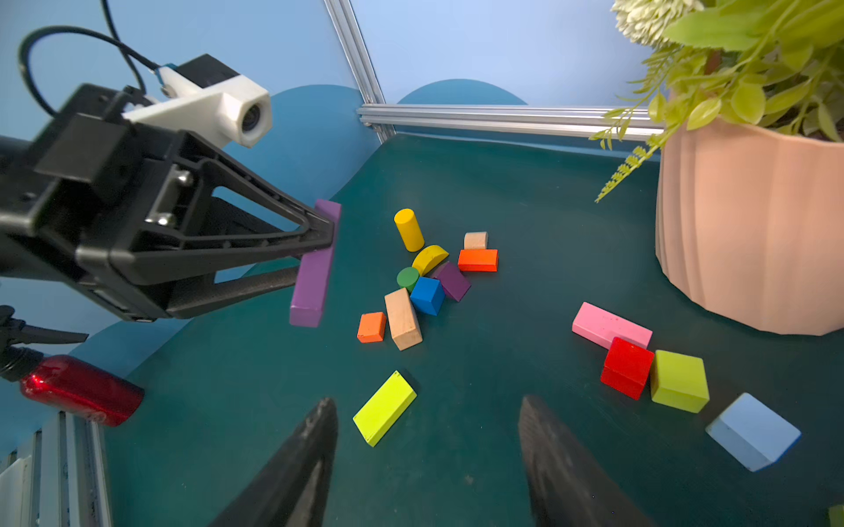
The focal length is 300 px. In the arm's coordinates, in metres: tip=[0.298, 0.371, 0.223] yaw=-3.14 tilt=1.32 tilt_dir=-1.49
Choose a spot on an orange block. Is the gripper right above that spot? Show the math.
Orange block: at (476, 258)
Going straight down, the gripper lands: below the picture
Gap right in the picture ≈ 0.018 m
Gap up in the picture ≈ 0.253 m
Picture right, in the arm's axes = (cos(yaw), sin(yaw)) = (cos(-3.14), sin(-3.14)) = (-1.000, -0.002)
Picture up, in the arm's axes = (-sin(yaw), cos(yaw)) = (0.002, -1.000)
Move = gap right * picture right + gap up * picture up = 0.018 * (-1.000, -0.002) + 0.253 * (0.002, -1.000) = (-0.017, -0.253) m
Target = tip + move = (0.298, 0.371) + (-0.017, -0.253) = (0.281, 0.118) m
Distance to move = sqrt((-0.017)^2 + (-0.253)^2) = 0.254 m
Lined up (within 0.02 m)? 0.254 >= 0.02, so no
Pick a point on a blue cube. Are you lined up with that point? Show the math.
Blue cube: at (426, 297)
Going straight down, the gripper lands: below the picture
Gap right in the picture ≈ -0.047 m
Gap up in the picture ≈ 0.193 m
Picture right, in the arm's axes = (cos(yaw), sin(yaw)) = (cos(-3.14), sin(-3.14)) = (-1.000, -0.002)
Picture up, in the arm's axes = (-sin(yaw), cos(yaw)) = (0.002, -1.000)
Move = gap right * picture right + gap up * picture up = -0.047 * (-1.000, -0.002) + 0.193 * (0.002, -1.000) = (0.047, -0.193) m
Target = tip + move = (0.298, 0.371) + (0.047, -0.193) = (0.345, 0.178) m
Distance to move = sqrt(0.047^2 + (-0.193)^2) = 0.199 m
Lined up (within 0.02 m)? 0.199 >= 0.02, so no
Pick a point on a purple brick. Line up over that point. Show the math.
Purple brick: at (455, 284)
Going straight down, the gripper lands: below the picture
Gap right in the picture ≈ -0.012 m
Gap up in the picture ≈ 0.218 m
Picture right, in the arm's axes = (cos(yaw), sin(yaw)) = (cos(-3.14), sin(-3.14)) = (-1.000, -0.002)
Picture up, in the arm's axes = (-sin(yaw), cos(yaw)) = (0.002, -1.000)
Move = gap right * picture right + gap up * picture up = -0.012 * (-1.000, -0.002) + 0.218 * (0.002, -1.000) = (0.012, -0.218) m
Target = tip + move = (0.298, 0.371) + (0.012, -0.218) = (0.310, 0.153) m
Distance to move = sqrt(0.012^2 + (-0.218)^2) = 0.218 m
Lined up before moving (within 0.02 m)? 0.218 >= 0.02, so no
